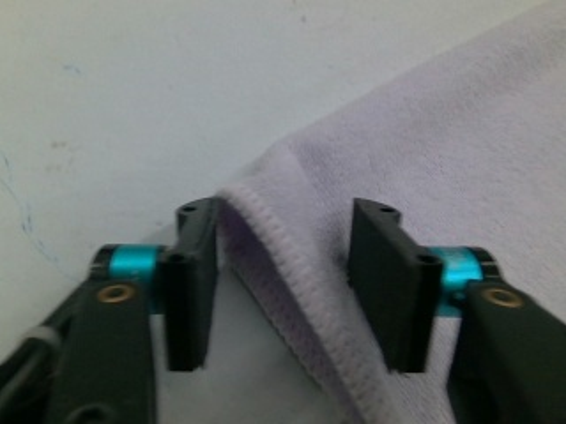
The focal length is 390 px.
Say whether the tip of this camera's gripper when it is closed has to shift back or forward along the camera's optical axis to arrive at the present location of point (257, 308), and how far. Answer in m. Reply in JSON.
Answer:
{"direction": "back", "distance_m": 0.021}

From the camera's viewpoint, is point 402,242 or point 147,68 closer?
point 402,242

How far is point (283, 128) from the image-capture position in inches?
5.36

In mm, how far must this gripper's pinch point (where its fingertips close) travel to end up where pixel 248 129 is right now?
43

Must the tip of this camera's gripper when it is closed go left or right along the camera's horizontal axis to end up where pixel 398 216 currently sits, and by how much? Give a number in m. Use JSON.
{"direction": "right", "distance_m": 0.028}

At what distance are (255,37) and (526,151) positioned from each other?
112 mm

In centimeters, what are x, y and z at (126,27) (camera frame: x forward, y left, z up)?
(14.9, 6.3, 7.5)

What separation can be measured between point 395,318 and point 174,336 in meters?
0.04

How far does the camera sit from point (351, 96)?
5.85 inches

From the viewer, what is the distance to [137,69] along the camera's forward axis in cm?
13.9

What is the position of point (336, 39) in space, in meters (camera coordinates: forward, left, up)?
(0.163, -0.022, 0.072)

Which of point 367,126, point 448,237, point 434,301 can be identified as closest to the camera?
point 434,301

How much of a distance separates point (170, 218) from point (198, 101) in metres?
0.05

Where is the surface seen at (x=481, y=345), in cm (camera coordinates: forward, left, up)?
(6.5, -3.2, -2.2)

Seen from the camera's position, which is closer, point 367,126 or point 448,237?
point 448,237

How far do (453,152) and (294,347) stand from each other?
0.08 metres

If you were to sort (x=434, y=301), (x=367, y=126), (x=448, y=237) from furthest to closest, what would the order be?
1. (x=367, y=126)
2. (x=448, y=237)
3. (x=434, y=301)

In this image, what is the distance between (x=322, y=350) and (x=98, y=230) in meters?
0.07

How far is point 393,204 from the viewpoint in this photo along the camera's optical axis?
0.11m

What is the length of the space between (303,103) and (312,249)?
0.230 ft

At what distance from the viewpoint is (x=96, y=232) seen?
0.11 m

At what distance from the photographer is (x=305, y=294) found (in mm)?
86

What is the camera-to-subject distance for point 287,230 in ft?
0.30

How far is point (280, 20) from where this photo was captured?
16.4 centimetres

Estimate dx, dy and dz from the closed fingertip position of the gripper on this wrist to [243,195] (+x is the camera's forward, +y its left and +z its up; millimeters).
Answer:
(-21, 9, 12)

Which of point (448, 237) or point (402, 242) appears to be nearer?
point (402, 242)

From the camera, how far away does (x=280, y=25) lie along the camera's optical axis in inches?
6.40
